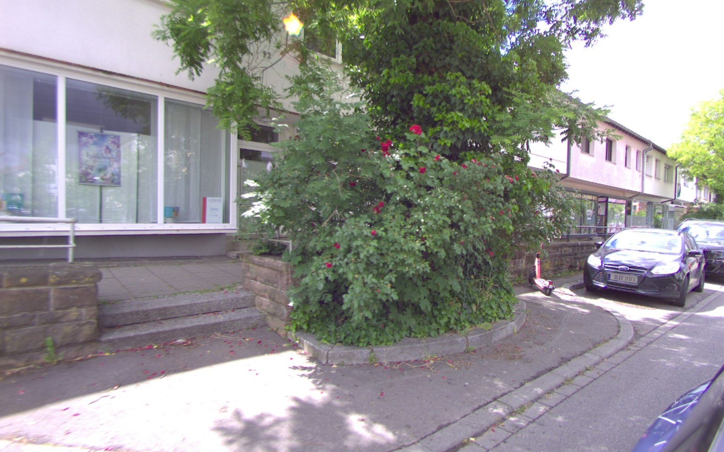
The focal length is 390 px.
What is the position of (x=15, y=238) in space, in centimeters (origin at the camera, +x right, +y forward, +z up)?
(-524, 585, -18)

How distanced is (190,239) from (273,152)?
4.76 metres

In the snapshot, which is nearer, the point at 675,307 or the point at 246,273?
the point at 246,273

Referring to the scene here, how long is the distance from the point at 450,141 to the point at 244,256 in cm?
299

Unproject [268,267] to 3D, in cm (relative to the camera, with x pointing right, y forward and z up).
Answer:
(-112, 466, -48)

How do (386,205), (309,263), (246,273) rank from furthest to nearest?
(246,273)
(386,205)
(309,263)

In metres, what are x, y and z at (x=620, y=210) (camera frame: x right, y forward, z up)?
(16.95, 25.68, 0.99)

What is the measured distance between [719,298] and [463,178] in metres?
8.46

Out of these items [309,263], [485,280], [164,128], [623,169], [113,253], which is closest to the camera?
[309,263]

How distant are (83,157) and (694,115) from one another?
31336mm

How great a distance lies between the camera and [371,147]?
16.2 ft

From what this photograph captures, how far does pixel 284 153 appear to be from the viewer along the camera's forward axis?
3.70 m

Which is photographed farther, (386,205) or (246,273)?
(246,273)

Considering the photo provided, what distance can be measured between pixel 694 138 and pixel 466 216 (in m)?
28.6

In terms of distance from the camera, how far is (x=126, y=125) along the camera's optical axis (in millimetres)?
9744

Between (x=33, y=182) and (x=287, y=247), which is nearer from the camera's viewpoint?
(x=287, y=247)

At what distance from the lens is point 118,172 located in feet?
21.9

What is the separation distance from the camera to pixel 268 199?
4.47m

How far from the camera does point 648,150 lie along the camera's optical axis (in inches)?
989

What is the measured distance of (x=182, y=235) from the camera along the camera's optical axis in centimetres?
744

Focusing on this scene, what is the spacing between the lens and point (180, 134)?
7365 mm

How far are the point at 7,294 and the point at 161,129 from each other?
4.66m

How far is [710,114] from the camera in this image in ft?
77.5
